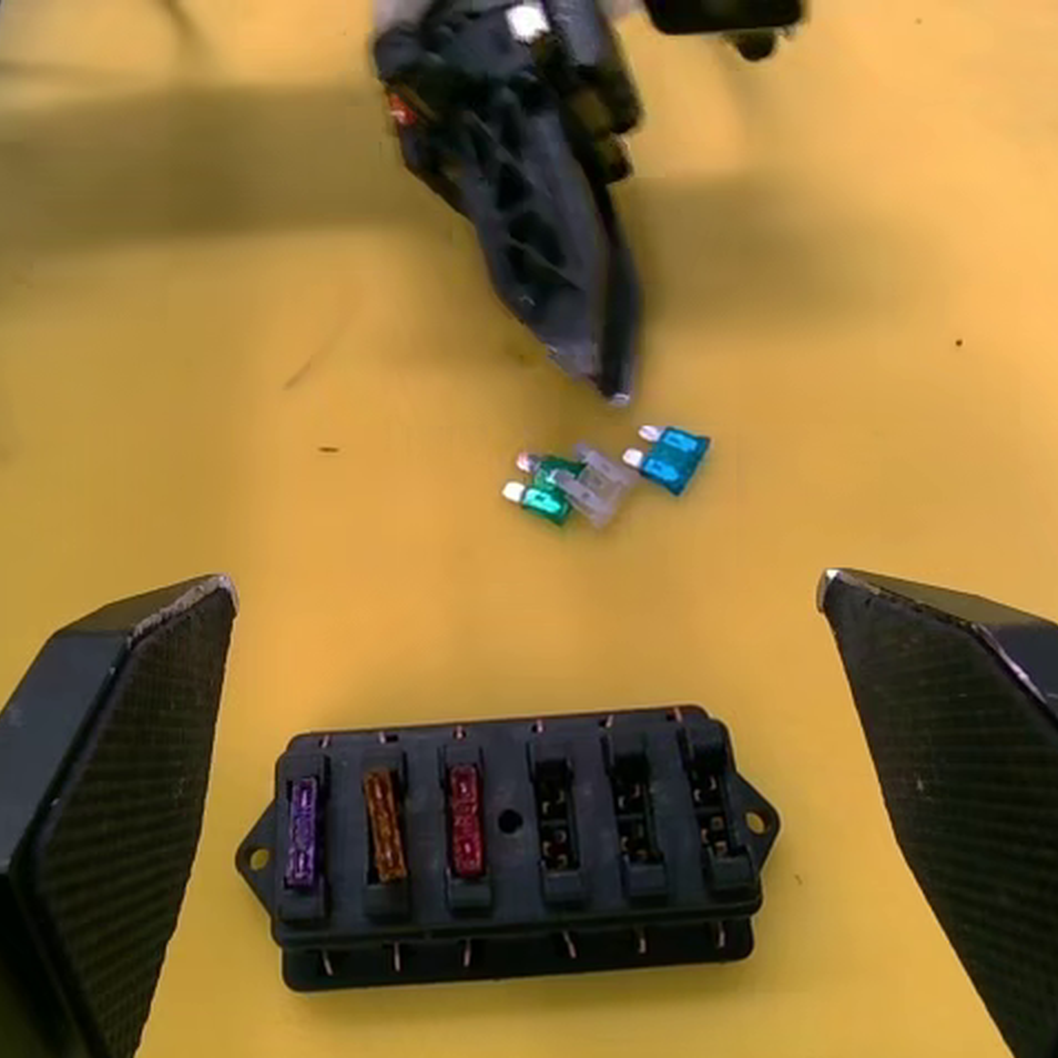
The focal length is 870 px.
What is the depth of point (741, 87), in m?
0.303
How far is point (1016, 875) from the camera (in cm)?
7.1
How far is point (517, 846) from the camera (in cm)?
16.2
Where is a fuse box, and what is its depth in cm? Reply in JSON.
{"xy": [509, 843], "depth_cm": 16.2}
